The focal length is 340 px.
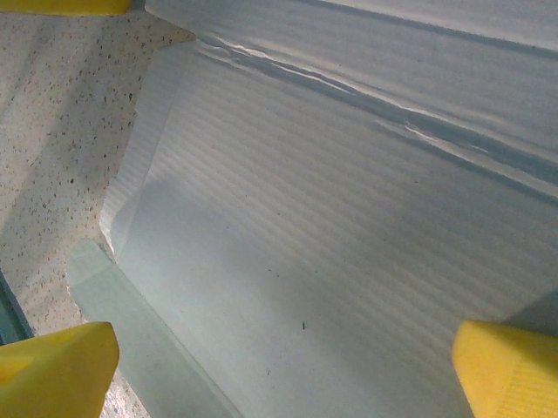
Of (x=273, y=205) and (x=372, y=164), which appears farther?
(x=273, y=205)

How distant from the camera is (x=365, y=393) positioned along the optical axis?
10.9 centimetres

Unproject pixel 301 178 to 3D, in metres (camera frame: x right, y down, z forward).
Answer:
(0.008, -0.012, 0.127)

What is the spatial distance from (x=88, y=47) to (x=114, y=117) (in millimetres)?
64

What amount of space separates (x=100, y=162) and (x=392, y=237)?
18.1cm

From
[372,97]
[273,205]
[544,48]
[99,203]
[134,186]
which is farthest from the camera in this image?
[99,203]

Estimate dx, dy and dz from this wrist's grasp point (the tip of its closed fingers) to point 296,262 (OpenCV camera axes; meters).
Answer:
(0.004, -0.016, 0.033)

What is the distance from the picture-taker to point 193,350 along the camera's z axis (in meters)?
0.155

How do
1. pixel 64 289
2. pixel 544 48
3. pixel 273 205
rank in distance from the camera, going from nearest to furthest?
pixel 544 48, pixel 273 205, pixel 64 289

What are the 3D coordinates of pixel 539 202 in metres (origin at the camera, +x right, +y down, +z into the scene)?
(0.066, -0.003, 0.086)

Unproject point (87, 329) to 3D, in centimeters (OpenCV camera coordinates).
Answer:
(-4.8, 2.9, 8.4)

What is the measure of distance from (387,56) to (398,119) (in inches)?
0.86

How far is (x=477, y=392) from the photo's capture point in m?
0.083

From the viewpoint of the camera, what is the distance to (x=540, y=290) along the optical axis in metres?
0.085

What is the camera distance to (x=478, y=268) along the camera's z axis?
93 mm

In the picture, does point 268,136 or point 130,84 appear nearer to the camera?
point 268,136

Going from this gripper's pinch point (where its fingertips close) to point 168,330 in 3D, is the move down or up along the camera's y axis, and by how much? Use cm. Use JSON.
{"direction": "down", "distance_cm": 2.3}

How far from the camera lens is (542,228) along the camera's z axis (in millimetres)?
86

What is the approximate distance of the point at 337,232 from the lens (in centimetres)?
11.7

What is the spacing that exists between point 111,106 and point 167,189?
0.077 meters

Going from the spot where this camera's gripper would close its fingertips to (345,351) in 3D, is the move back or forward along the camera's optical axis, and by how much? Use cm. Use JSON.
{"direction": "forward", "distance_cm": 2.1}

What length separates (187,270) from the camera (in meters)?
0.160

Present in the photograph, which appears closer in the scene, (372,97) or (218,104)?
(372,97)

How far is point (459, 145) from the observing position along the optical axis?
97 mm

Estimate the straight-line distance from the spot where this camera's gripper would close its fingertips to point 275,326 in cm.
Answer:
3.8

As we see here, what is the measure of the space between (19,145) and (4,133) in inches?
1.56

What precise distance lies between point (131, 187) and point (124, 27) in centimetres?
9.7
